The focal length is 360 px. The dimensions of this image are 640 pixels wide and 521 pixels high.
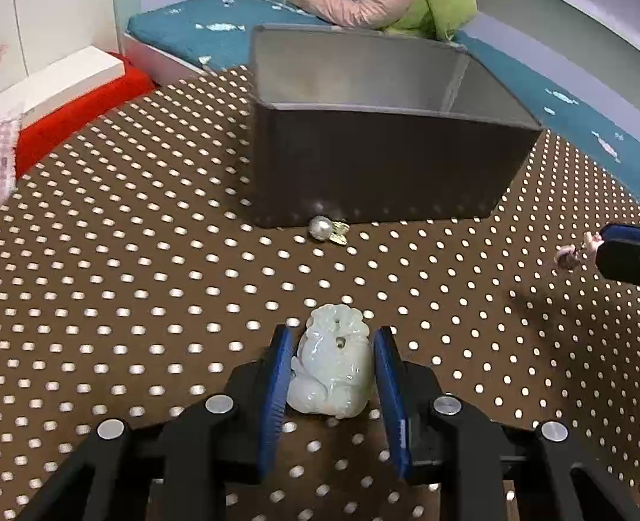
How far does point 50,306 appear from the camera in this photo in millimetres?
132

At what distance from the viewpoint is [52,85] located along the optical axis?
0.773 metres

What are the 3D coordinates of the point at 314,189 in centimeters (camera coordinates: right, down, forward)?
(-0.2, -3.1, 15.9)

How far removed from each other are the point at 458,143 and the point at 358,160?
4.7 centimetres

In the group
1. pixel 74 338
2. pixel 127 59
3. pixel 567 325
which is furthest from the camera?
pixel 127 59

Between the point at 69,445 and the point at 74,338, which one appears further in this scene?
the point at 74,338

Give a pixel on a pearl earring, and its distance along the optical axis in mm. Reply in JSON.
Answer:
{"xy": [328, 230], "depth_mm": 171}

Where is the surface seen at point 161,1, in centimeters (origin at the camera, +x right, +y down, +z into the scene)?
(-62.9, -98.9, 103.8)

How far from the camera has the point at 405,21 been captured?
1039 mm

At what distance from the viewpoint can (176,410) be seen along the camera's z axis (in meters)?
0.120

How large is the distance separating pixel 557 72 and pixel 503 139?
157.2 centimetres

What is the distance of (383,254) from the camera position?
175 millimetres

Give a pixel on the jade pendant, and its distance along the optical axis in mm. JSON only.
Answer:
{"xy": [331, 367], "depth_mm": 119}

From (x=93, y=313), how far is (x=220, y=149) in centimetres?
12.0

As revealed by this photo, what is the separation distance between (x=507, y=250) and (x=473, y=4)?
134.8 cm

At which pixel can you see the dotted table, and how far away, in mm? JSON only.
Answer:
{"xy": [126, 279], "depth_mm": 149}

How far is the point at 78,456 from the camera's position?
56 mm

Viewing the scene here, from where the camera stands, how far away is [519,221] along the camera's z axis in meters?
0.206

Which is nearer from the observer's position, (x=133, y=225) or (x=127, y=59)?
(x=133, y=225)

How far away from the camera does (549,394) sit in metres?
0.140
